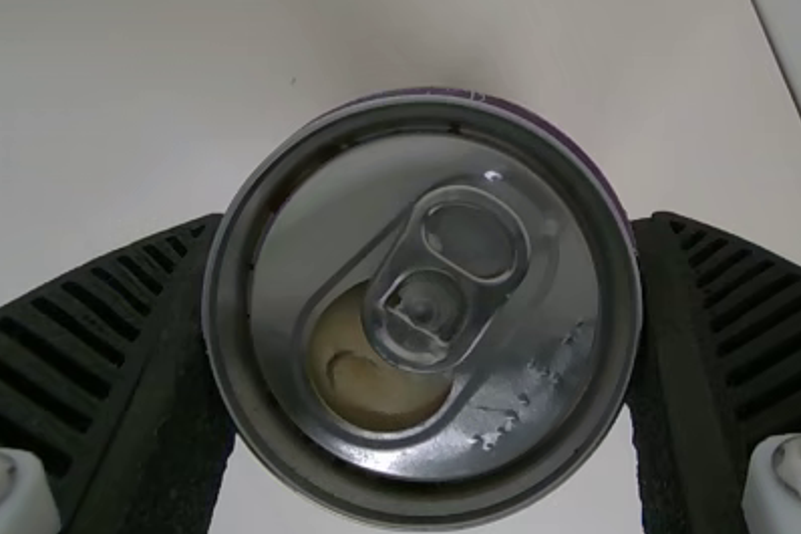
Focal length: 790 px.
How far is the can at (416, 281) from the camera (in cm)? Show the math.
Actual size ≈ 5.3 cm
Edges: (379, 94), (466, 525)
Size in pixels = √((466 − 379)² + (525 − 94)²) = 440 px
Depth = focal length × actual size ÷ size in pixels = 790 × 5.3 ÷ 440 = 9.5 cm
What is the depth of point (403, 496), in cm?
9.5
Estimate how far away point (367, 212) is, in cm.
9.7
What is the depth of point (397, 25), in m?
0.25
